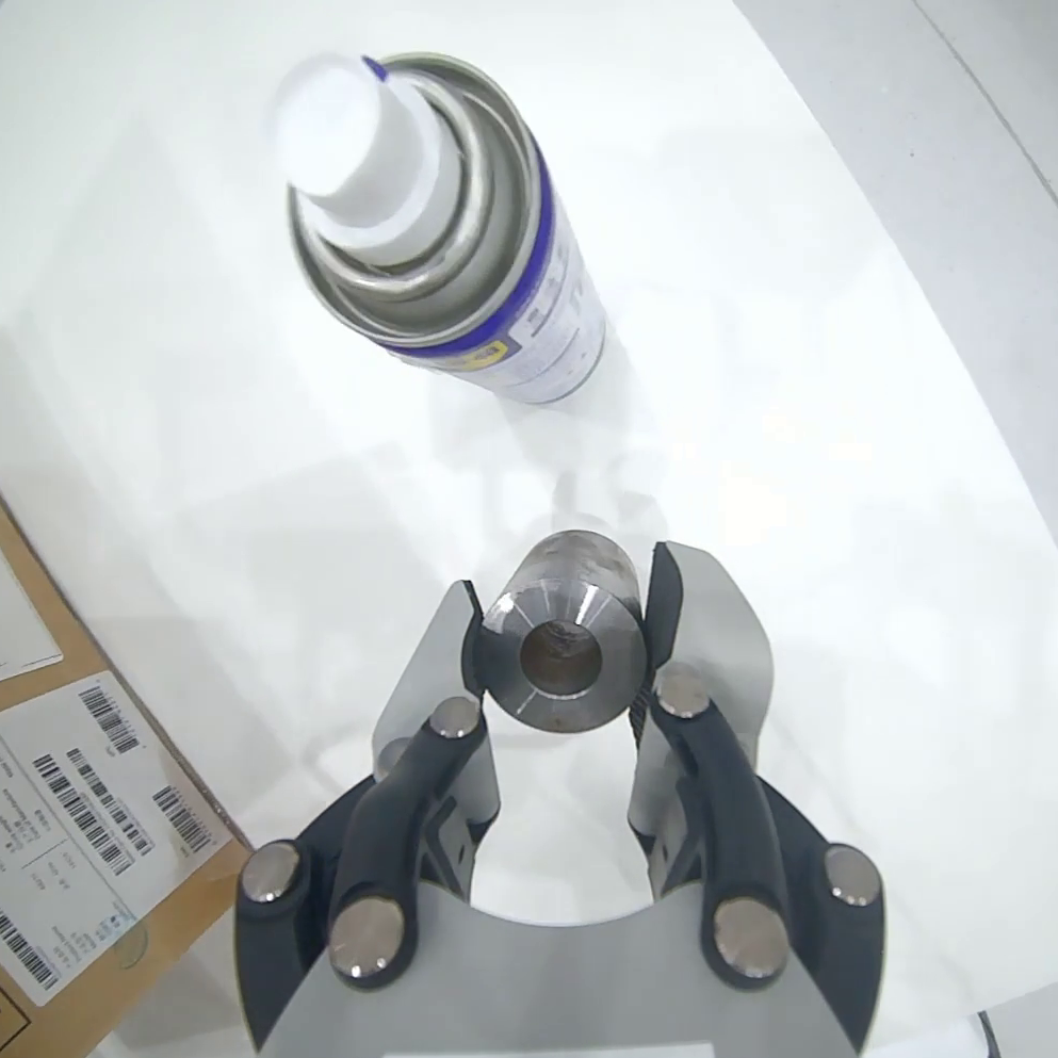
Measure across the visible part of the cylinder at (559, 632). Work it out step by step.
True size ≈ 3.4 cm
Opposite edges: (479, 642), (640, 623)
Size in pixels = sqrt((640 - 479)^2 + (642 - 623)^2) = 162 px
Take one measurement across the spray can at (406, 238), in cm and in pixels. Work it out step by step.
True size ≈ 4.4 cm
Opposite edges: (306, 278), (551, 182)
Size in pixels = sqrt((551 - 306)^2 + (278 - 182)^2) = 263 px
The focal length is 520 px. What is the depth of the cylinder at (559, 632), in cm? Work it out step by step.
Depth = focal length * true size / size in pixels = 520 * 3.4 / 162 = 10.9 cm
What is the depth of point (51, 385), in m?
0.20
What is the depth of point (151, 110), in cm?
17.5
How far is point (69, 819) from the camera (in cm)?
20.6
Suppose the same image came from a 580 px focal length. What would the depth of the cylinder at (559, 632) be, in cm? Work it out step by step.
Depth = focal length * true size / size in pixels = 580 * 3.4 / 162 = 12.2 cm
